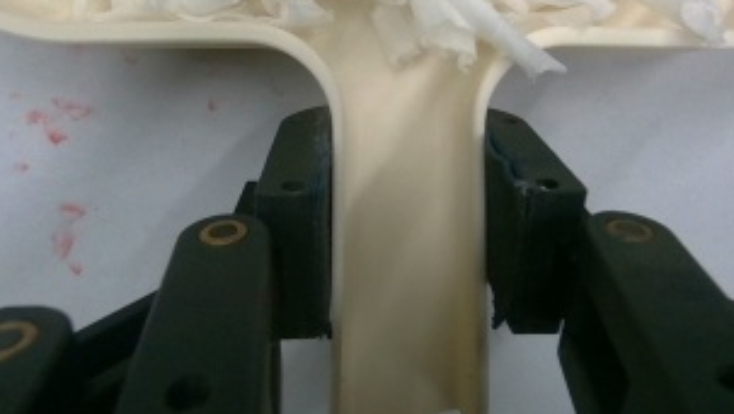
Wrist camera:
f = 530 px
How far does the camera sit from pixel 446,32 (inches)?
3.3 inches.
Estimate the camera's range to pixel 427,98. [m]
0.090 meters.
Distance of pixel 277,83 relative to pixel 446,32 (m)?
0.039 meters.
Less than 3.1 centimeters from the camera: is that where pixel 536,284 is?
Nope.
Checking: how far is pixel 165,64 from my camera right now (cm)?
10.4 centimeters.
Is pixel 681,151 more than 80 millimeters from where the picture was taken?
Yep.
